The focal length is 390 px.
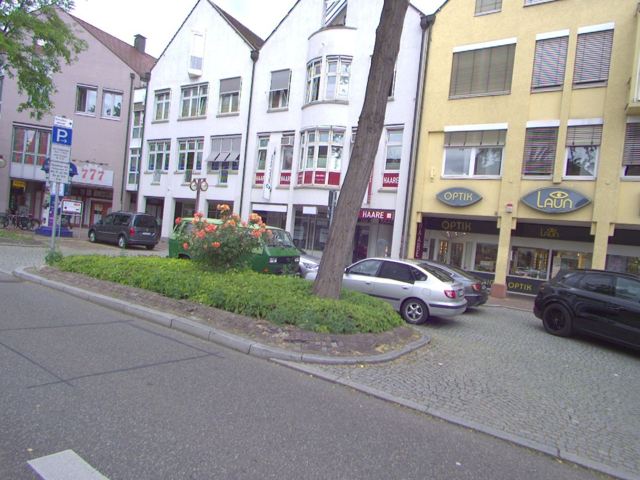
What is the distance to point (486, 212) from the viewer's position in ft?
53.1

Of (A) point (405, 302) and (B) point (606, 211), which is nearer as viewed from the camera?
(A) point (405, 302)

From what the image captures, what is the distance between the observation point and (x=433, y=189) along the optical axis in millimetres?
17470

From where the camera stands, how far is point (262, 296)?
6754mm

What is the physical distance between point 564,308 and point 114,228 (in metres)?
20.3

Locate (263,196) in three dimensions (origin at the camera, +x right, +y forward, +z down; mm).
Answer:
(-3221, 22509, -2357)

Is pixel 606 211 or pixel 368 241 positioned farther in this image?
pixel 368 241

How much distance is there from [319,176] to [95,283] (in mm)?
13448

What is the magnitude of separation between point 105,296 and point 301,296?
3731 mm

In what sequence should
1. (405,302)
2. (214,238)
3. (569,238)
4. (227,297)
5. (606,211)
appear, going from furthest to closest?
(569,238) > (606,211) > (405,302) > (214,238) > (227,297)

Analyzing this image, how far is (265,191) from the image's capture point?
21976 millimetres

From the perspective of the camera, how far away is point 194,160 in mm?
26125

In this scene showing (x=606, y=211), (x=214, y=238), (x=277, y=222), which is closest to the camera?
(x=214, y=238)

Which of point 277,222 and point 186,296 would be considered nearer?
point 186,296

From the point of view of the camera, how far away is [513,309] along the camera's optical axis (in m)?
13.2

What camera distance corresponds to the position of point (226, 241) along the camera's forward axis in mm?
8164

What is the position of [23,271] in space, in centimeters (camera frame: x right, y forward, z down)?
(-697, 948, 71)

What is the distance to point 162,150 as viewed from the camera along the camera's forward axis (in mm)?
30115

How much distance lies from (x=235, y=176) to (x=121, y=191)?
43.4 feet

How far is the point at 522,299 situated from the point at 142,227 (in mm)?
18286

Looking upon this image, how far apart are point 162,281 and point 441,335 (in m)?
5.81

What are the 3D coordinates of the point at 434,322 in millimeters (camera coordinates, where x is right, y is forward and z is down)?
(2831, 9611, 1956)

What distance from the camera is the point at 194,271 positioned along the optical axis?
8.21m
